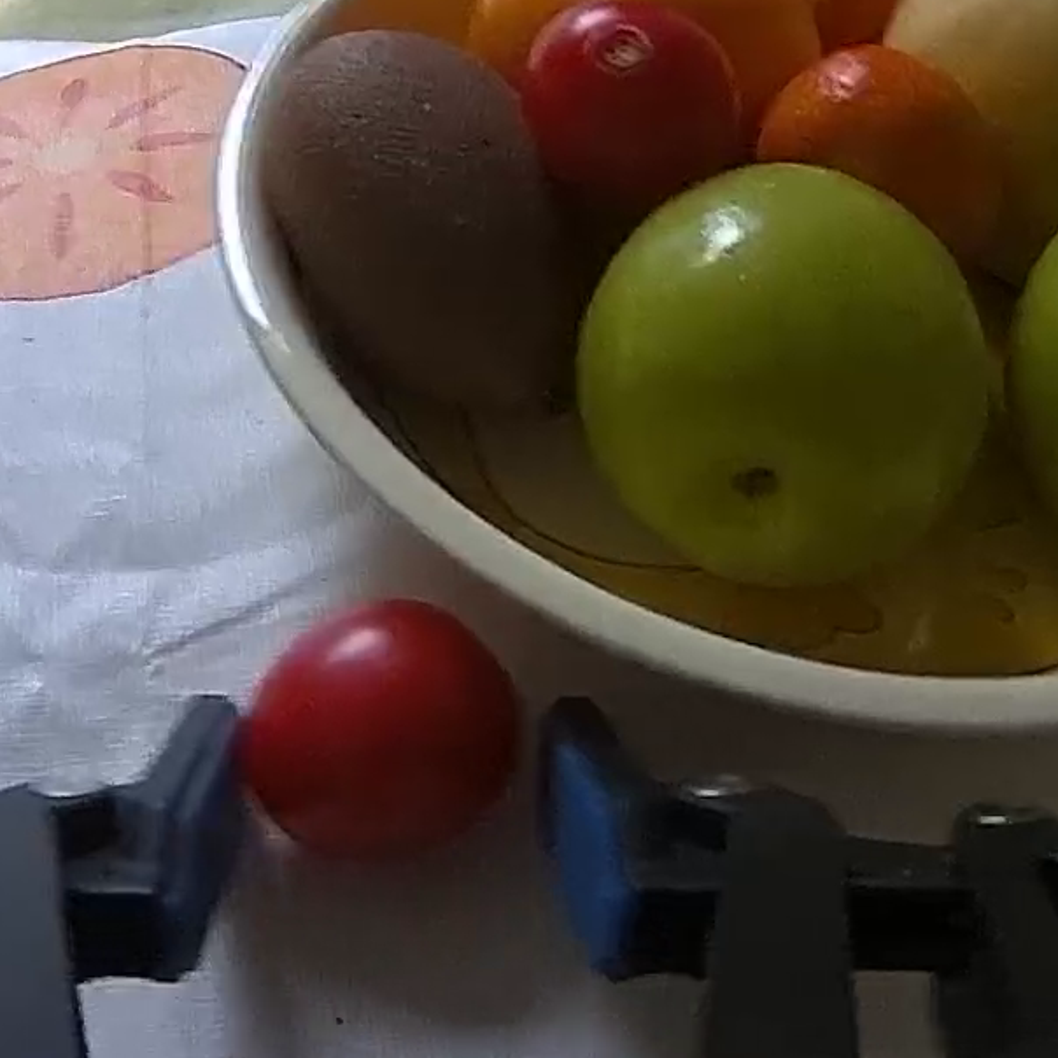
width of the small red fruit at <379, 738> in scene ... 0.030 metres.
farther one between the fruit bowl at <1001, 627> and the small red fruit at <379, 738> ... The fruit bowl.
